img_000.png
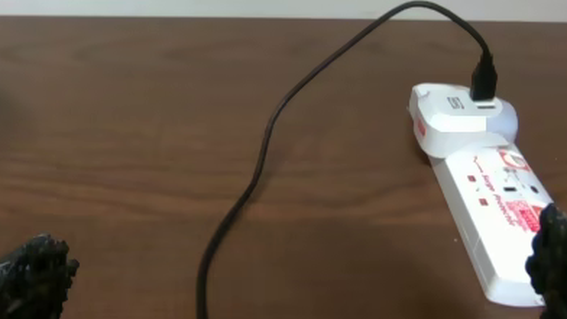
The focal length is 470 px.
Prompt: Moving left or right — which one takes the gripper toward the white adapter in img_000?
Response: Right.

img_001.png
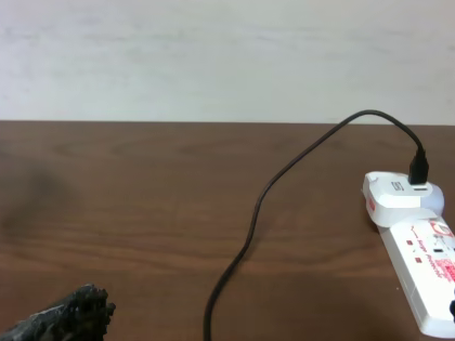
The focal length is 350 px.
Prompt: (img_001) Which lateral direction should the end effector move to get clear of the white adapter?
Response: Left.

